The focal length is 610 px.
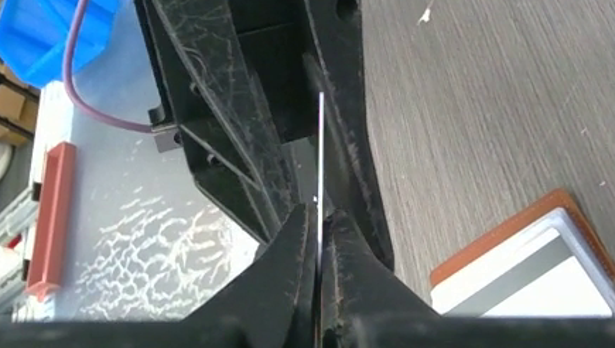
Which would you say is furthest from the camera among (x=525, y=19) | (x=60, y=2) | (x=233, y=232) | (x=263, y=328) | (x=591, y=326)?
(x=60, y=2)

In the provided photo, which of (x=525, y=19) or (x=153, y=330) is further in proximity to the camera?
(x=525, y=19)

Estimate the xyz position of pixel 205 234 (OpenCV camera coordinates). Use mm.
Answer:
(-95, 56, 585)

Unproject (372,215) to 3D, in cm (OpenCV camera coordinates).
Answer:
(1.9, 1.2, 17.7)

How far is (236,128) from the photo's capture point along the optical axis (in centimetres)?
17.3

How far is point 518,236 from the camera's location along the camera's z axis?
0.342m

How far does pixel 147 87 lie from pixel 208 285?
1.033 feet

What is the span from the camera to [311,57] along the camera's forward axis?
19.0 centimetres

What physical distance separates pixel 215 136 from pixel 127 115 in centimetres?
61.7

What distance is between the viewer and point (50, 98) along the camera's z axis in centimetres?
100.2

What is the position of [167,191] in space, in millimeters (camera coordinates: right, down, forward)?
(-147, 18, 656)

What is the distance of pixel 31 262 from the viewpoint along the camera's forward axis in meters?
0.784

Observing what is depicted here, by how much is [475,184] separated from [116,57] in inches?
24.61

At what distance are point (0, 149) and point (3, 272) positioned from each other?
281.6 cm

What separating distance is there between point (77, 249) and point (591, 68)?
63.3 cm

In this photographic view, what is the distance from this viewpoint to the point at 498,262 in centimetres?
34.5

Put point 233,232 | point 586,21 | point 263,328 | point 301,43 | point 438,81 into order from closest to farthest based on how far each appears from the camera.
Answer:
1. point 263,328
2. point 301,43
3. point 586,21
4. point 438,81
5. point 233,232

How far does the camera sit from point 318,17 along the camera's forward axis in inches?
6.97

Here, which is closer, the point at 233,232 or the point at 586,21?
the point at 586,21

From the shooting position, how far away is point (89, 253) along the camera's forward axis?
74.1 centimetres

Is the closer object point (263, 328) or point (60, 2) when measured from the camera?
point (263, 328)

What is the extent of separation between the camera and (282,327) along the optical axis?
0.077 m

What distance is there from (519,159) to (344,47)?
0.232 m
